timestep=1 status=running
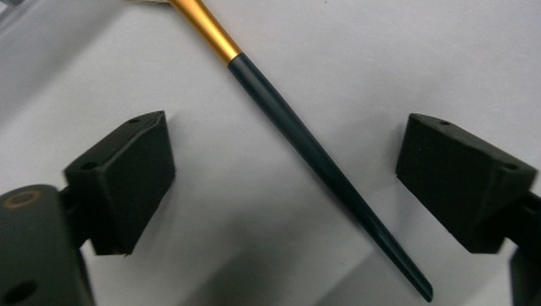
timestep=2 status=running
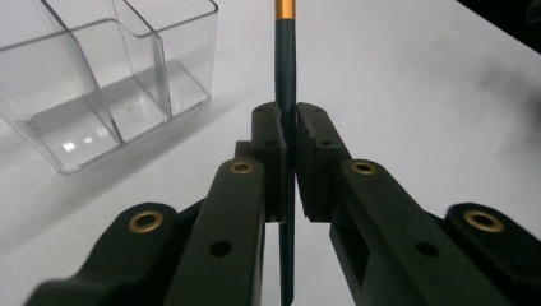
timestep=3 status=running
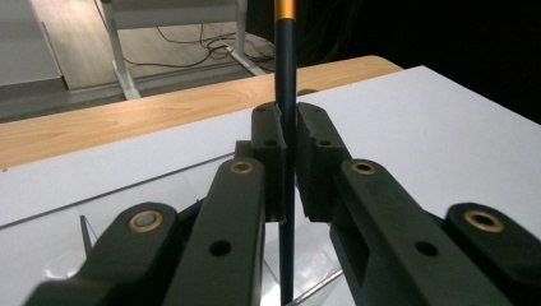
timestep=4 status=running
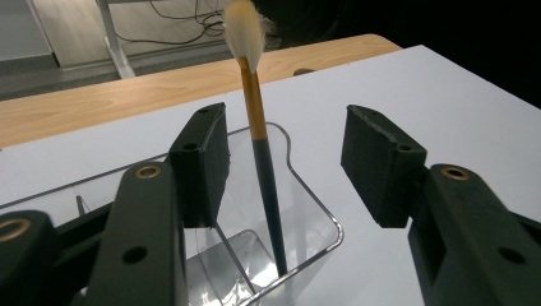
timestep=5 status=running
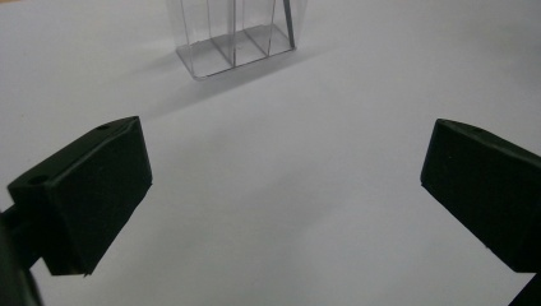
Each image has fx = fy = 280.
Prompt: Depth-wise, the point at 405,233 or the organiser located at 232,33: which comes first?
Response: point at 405,233

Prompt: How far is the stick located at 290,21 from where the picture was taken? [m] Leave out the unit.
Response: 0.279

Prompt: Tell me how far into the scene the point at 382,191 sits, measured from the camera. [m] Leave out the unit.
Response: 0.223

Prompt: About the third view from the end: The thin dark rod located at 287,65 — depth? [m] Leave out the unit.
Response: 0.104

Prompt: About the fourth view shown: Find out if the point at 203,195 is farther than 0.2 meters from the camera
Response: No

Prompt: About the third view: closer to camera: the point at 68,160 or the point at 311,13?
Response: point at 68,160

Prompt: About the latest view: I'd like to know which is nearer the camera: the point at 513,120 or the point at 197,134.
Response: point at 197,134

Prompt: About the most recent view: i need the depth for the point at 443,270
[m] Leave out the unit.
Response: 0.193

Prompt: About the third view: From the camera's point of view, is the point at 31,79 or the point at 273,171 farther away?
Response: point at 31,79

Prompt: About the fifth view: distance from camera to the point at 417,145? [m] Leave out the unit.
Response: 0.254

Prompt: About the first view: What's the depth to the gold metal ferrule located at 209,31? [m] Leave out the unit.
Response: 0.091

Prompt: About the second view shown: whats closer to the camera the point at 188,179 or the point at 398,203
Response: point at 398,203

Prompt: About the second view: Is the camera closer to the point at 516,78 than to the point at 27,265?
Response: No

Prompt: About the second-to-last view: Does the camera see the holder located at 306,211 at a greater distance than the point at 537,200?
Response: No

